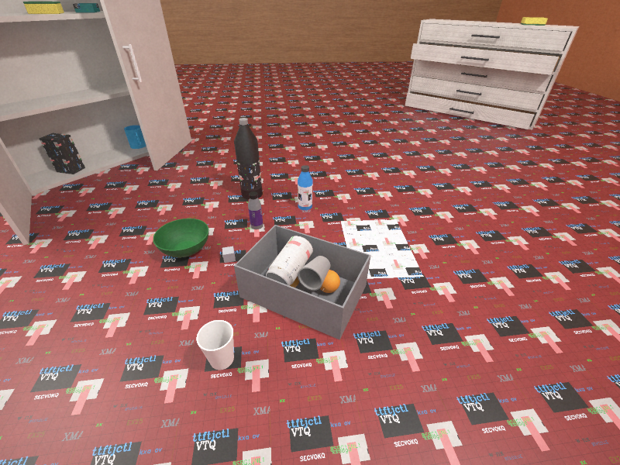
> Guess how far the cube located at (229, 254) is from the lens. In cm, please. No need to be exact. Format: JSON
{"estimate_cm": 97}
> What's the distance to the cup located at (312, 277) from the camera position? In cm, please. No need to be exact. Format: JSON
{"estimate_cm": 85}
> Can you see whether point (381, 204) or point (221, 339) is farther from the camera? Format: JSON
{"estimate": "point (381, 204)"}
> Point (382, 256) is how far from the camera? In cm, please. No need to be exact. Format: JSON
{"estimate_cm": 102}
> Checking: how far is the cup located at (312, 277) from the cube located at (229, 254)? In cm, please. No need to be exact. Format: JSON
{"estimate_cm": 29}
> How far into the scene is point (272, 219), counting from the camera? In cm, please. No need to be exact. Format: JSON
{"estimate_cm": 117}
